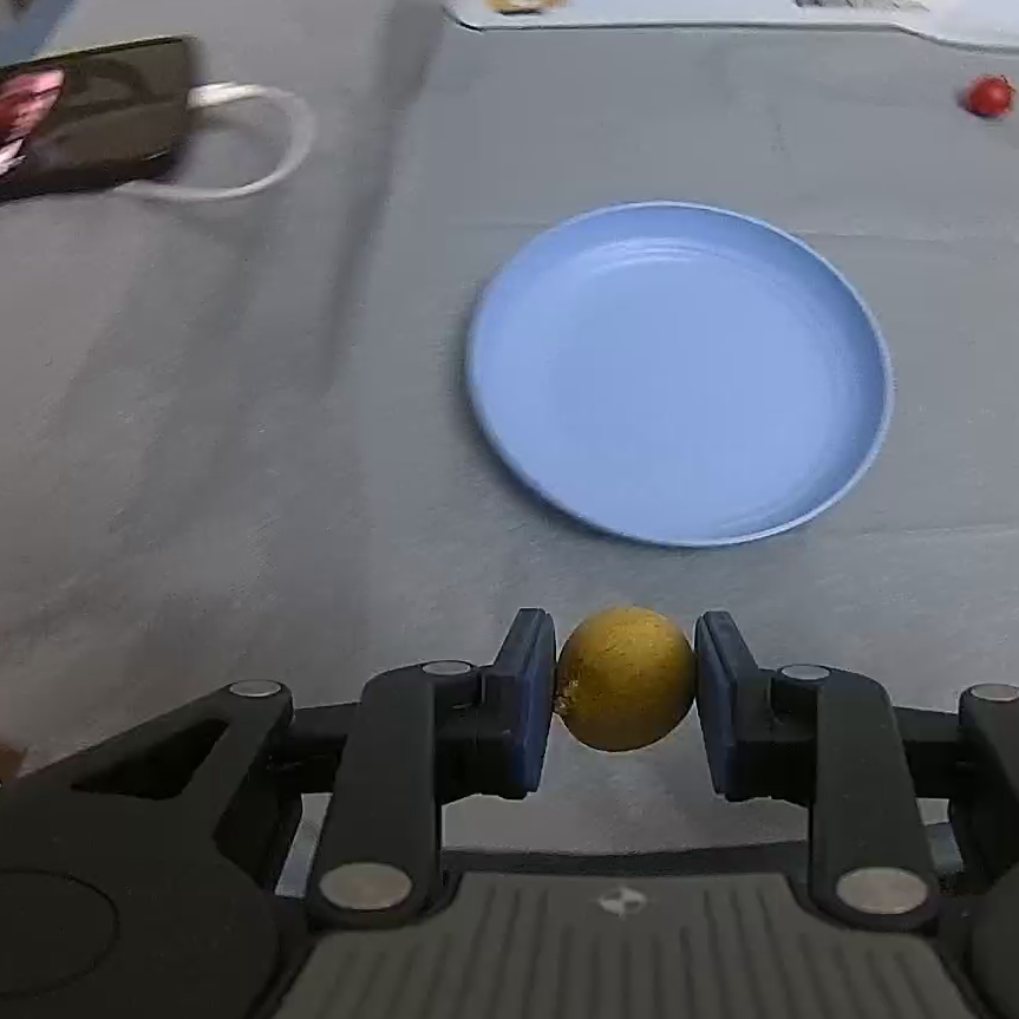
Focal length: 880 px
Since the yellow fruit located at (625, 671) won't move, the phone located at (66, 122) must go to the right in the image to meet it.
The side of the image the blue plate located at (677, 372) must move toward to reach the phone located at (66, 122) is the left.
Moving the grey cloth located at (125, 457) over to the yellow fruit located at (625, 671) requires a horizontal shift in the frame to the right.
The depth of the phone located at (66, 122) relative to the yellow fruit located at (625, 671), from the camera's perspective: farther.
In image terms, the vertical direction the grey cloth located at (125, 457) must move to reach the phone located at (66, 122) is up.
